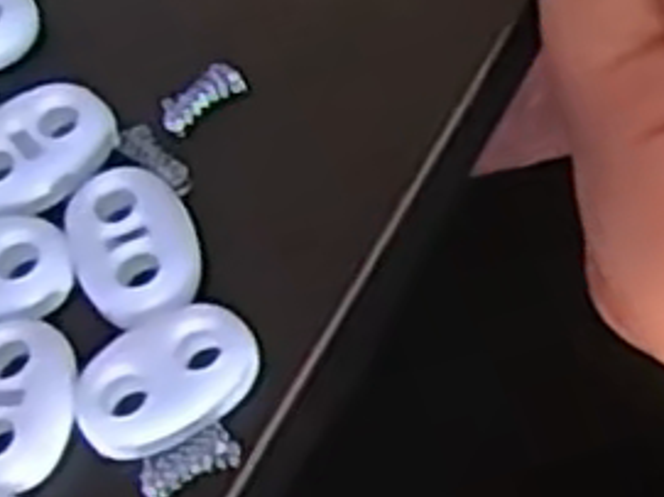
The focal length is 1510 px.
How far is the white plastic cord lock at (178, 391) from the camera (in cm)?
18.5
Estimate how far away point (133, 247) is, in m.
0.190
